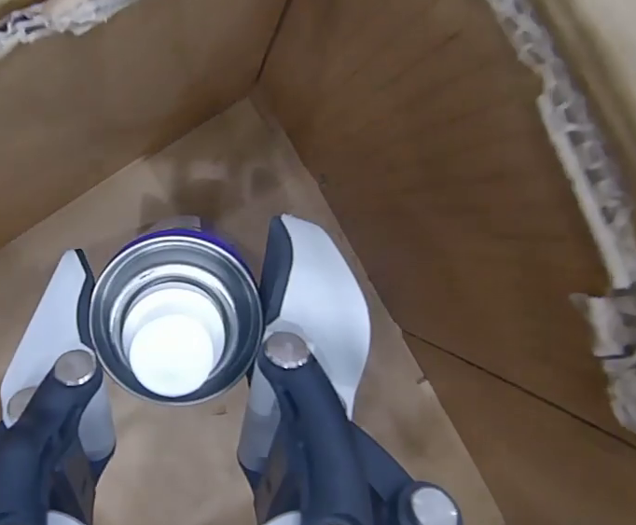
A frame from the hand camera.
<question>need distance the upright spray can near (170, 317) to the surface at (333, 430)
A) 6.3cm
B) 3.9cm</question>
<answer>B)</answer>
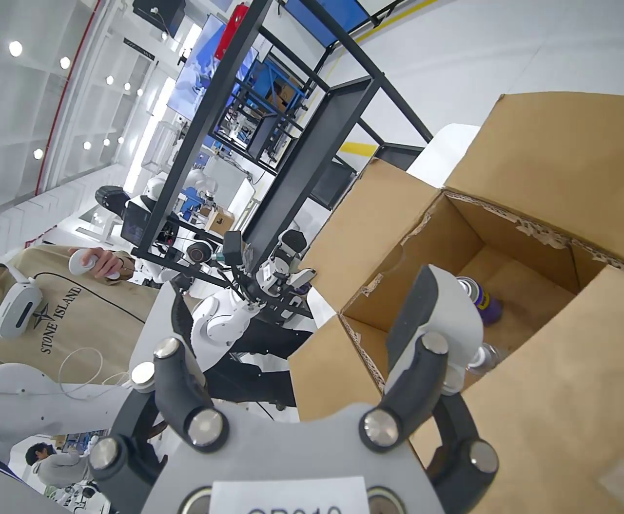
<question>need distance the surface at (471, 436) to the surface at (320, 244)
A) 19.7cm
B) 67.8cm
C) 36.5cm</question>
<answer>C)</answer>
